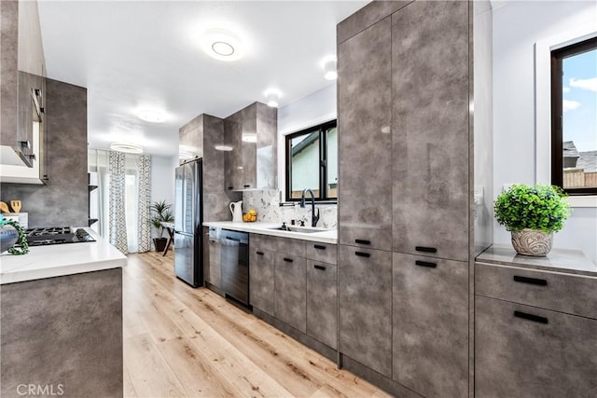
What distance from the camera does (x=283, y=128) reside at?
3582 millimetres

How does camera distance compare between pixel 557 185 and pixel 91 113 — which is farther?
pixel 91 113

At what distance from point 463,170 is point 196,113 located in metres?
3.68

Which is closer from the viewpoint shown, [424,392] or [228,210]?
[424,392]

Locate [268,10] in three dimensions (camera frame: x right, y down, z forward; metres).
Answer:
(-0.22, -1.35, 1.83)

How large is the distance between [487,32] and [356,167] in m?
1.18

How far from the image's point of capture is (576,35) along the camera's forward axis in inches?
59.8

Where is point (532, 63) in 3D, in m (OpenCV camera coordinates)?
(1.52, -0.88, 1.67)

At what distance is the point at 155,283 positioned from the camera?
4004mm

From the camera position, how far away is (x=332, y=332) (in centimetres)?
199

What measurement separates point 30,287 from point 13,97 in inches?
29.9

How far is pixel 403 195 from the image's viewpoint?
161cm

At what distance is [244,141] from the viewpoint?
3.61 metres

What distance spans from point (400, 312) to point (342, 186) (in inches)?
36.8

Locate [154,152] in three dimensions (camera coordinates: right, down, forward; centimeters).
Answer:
(-370, -120, 656)

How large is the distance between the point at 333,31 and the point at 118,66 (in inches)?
84.4

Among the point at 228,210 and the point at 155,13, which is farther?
the point at 228,210

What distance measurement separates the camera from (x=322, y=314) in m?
2.07

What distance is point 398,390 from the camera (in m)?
1.61

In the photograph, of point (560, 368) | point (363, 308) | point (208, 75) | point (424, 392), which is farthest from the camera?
point (208, 75)

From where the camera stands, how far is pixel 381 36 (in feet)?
5.63

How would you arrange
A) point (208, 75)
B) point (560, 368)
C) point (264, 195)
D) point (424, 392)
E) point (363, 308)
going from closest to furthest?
1. point (560, 368)
2. point (424, 392)
3. point (363, 308)
4. point (208, 75)
5. point (264, 195)

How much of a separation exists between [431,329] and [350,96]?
5.33 feet
